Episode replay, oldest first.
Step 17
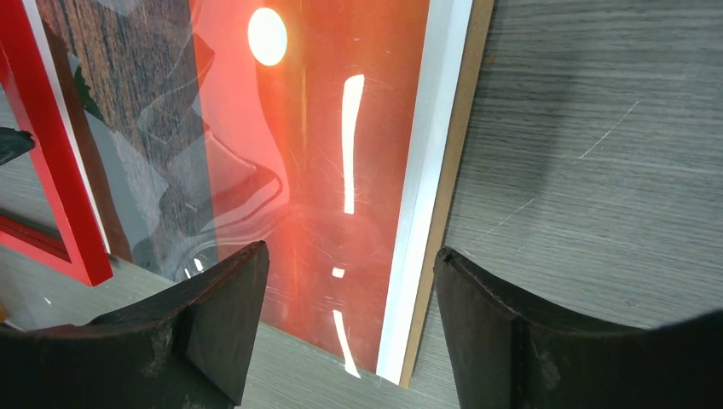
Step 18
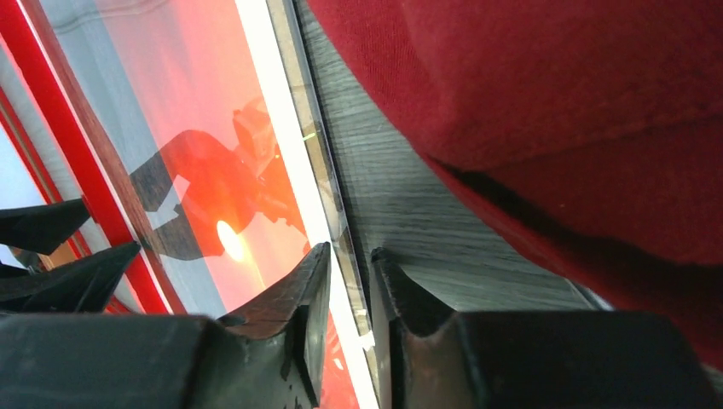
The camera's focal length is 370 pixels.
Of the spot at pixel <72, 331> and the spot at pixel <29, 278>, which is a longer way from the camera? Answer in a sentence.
Looking at the spot at pixel <72, 331> and the spot at pixel <29, 278>, the one further back is the spot at pixel <29, 278>.
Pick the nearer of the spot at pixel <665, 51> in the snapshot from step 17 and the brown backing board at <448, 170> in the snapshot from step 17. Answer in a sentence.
Of the spot at pixel <665, 51> in the snapshot from step 17 and the brown backing board at <448, 170> in the snapshot from step 17, nearest the camera position is the spot at pixel <665, 51> in the snapshot from step 17.
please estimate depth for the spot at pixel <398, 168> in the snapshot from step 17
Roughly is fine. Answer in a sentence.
Seen from the camera, the spot at pixel <398, 168> in the snapshot from step 17 lies at a depth of 0.18 metres.
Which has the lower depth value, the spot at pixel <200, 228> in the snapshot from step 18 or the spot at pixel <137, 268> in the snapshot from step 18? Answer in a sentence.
The nearer to the camera, of the spot at pixel <200, 228> in the snapshot from step 18 and the spot at pixel <137, 268> in the snapshot from step 18, is the spot at pixel <200, 228> in the snapshot from step 18.
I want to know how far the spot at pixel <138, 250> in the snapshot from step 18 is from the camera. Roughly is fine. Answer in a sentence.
Looking through the camera, the spot at pixel <138, 250> in the snapshot from step 18 is about 0.36 metres away.
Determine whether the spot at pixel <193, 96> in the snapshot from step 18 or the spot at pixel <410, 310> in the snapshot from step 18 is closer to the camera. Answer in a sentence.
The nearer to the camera, of the spot at pixel <193, 96> in the snapshot from step 18 and the spot at pixel <410, 310> in the snapshot from step 18, is the spot at pixel <410, 310> in the snapshot from step 18.
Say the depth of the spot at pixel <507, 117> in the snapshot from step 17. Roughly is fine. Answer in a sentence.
Measured from the camera, the spot at pixel <507, 117> in the snapshot from step 17 is 0.16 metres away.
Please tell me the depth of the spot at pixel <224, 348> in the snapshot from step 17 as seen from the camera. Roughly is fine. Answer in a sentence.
The spot at pixel <224, 348> in the snapshot from step 17 sits 0.10 metres from the camera.
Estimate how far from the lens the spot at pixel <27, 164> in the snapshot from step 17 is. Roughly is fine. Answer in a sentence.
The spot at pixel <27, 164> in the snapshot from step 17 is at a depth of 0.35 metres.
